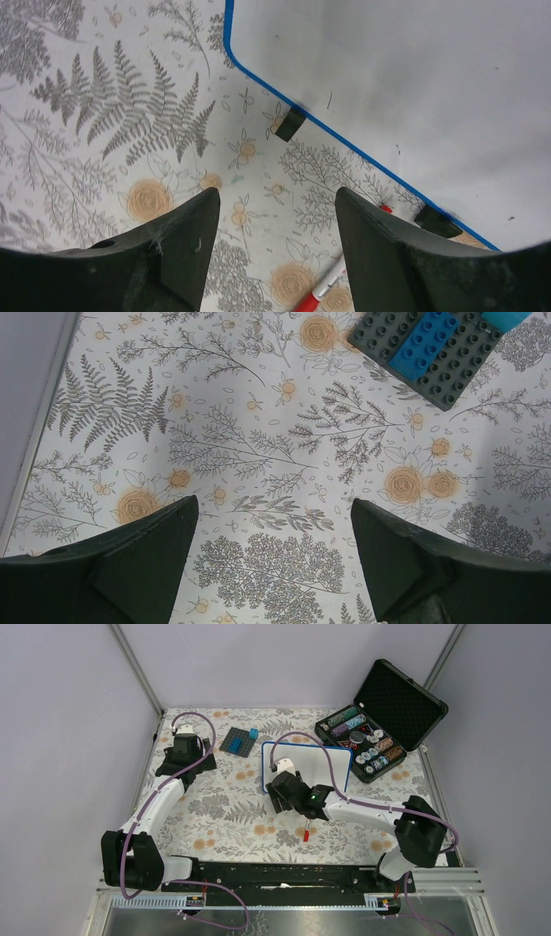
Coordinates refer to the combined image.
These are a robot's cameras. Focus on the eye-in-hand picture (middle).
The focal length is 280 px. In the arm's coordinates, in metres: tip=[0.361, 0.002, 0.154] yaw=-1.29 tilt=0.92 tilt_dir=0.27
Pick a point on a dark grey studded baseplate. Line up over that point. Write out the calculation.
Dark grey studded baseplate: at (446, 376)
Where the gripper would land: (272, 495)
Gap right in the picture: about 0.178 m
Gap up in the picture: about 0.122 m
Picture right, in the arm's axes = (cos(yaw), sin(yaw)) = (cos(-1.29), sin(-1.29)) = (0.277, -0.961)
Picture up, in the arm's axes = (-sin(yaw), cos(yaw)) = (0.961, 0.277)
Move = gap right * picture right + gap up * picture up = 0.178 * (0.277, -0.961) + 0.122 * (0.961, 0.277) = (0.167, -0.137) m
New position = tip + move = (0.361, 0.002) + (0.167, -0.137) = (0.528, -0.135) m
Length of the move = sqrt(0.167^2 + (-0.137)^2) = 0.216 m
Lined up before moving (within 0.02 m)? 0.216 >= 0.02, so no
